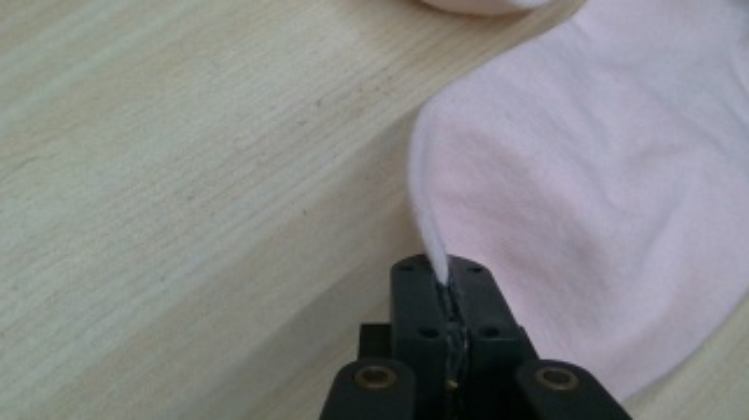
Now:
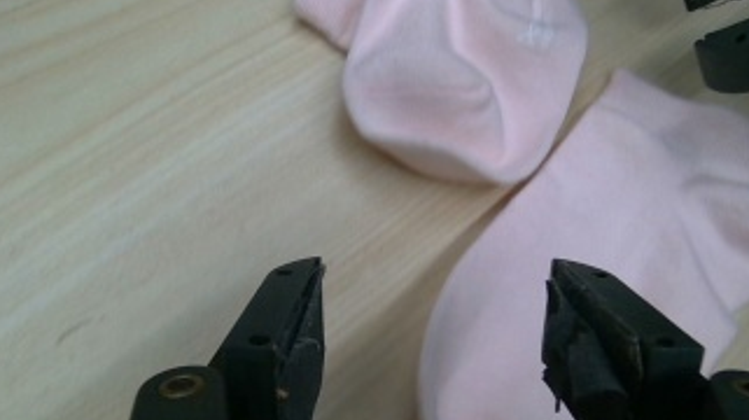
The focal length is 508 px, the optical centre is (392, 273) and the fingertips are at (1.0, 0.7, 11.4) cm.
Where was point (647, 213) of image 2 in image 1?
[697, 68]
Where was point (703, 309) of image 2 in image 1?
out of view
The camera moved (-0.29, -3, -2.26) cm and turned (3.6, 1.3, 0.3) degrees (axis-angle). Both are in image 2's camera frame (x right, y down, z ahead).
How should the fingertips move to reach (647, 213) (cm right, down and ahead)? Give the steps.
In image 1: (697, 68)
Lens distortion: small
Corrected for the turn = (697, 68) rotated by (-3.6, -1.3, -0.3) degrees = (674, 105)
Disparity in y = 105 − 213 = -108 px
Pixels from centre = 105 − 273 = -168 px
Depth = (focal length × move down − pixels from centre × move ahead) ÷ disparity = (508 × (-3) − (-168) × (-2.26)) ÷ (-108) = (-1524 − 379.68) ÷ (-108) = -1903.68 ÷ (-108) = 17.6 cm
Right of the camera = (x − centre x) × depth ÷ focal length = (647 − 392) × 17.6 ÷ 508 = 8.8 cm
Down from the camera = (y − centre y) × depth ÷ focal length = (213 − 273) × 17.6 ÷ 508 = -2.1 cm
From the fingertips = (right, down, depth) − fingertips = (8.8, -2.1, 17.6) − (1.0, 0.7, 11.4) = (7.8, -2.8, 6.2) cm
Between the fingers? no
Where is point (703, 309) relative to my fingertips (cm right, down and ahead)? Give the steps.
In image 1: out of view, so can't triangulate
Depth ≈ 16.3 cm
Right of the camera = (x − centre x) × depth ÷ focal length = (703 − 392) × 16.3 ÷ 508 = 10.0 cm
Down from the camera = (y − centre y) × depth ÷ focal length = (309 − 273) × 16.3 ÷ 508 = 1.2 cm
From the fingertips = (right, down, depth) − fingertips = (10.0, 1.2, 16.3) − (1.0, 0.7, 11.4) = (9.0, 0.5, 4.9) cm
Between the fingers? no
